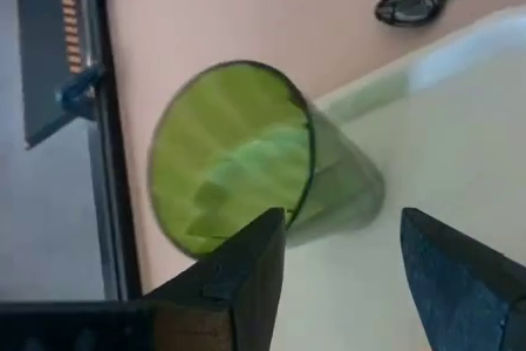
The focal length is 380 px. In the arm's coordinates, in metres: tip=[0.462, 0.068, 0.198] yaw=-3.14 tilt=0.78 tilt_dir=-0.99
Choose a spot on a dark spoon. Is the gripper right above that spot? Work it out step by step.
Dark spoon: at (408, 8)
Going straight down, the gripper lands at: (448, 249)
Gap right in the picture ≈ -0.008 m
Gap up in the picture ≈ 0.181 m
Picture right, in the arm's axes = (cos(yaw), sin(yaw)) = (cos(-3.14), sin(-3.14)) = (-1.000, -0.002)
Picture up, in the arm's axes = (-sin(yaw), cos(yaw)) = (0.002, -1.000)
Move = gap right × picture right + gap up × picture up = -0.008 × (-1.000, -0.002) + 0.181 × (0.002, -1.000) = (0.008, -0.181) m
New position = tip + move = (0.462, 0.068) + (0.008, -0.181) = (0.470, -0.113) m
Distance to move = √(0.008² + (-0.181)²) = 0.181 m
Lined up (within 0.02 m)? 0.181 ≥ 0.02, so no
